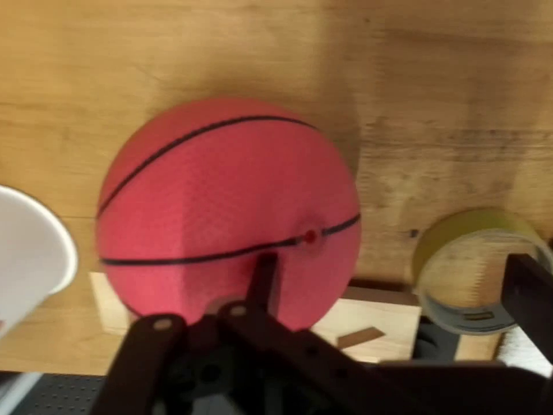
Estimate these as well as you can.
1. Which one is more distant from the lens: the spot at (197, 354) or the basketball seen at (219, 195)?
the basketball seen at (219, 195)
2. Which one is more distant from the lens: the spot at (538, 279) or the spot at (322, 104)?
the spot at (322, 104)
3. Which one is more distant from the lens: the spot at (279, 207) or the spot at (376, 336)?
the spot at (376, 336)
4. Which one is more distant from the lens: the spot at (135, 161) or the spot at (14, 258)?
the spot at (14, 258)
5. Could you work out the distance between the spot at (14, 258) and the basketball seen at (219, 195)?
about 16.8 centimetres
